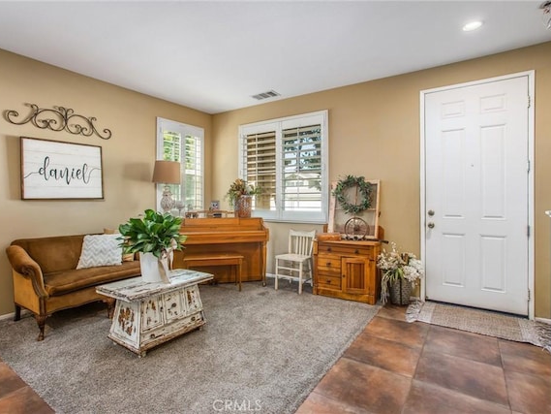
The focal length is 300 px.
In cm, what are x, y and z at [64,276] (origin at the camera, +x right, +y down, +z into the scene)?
(-206, 68, 280)

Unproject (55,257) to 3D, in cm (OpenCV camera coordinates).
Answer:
(-235, 54, 307)

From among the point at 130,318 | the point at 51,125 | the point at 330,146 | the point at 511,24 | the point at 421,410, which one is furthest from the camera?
the point at 330,146

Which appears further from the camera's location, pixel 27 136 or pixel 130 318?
pixel 27 136

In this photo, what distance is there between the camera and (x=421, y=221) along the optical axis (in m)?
3.54

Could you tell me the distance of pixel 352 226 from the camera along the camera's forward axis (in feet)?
12.7

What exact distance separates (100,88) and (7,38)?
1.04 m

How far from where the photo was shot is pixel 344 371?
2.10 metres

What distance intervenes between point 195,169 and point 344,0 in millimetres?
3420

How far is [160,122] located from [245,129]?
1.34 meters

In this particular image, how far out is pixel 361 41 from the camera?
2892 mm

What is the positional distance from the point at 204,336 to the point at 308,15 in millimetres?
2878

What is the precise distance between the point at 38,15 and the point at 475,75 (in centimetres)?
424

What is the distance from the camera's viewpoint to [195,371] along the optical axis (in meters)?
2.05

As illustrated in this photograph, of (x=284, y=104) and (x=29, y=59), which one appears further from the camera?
(x=284, y=104)

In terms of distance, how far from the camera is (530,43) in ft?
9.79

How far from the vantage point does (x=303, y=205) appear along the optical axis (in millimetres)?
4371

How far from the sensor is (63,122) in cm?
334

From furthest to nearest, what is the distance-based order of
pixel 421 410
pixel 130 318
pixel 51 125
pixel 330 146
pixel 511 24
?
pixel 330 146 → pixel 51 125 → pixel 511 24 → pixel 130 318 → pixel 421 410

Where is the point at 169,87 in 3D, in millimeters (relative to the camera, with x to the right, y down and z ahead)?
(-1450, -1631, 3990)

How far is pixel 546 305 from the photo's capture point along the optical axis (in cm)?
299

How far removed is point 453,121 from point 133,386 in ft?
12.8

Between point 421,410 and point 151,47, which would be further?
point 151,47
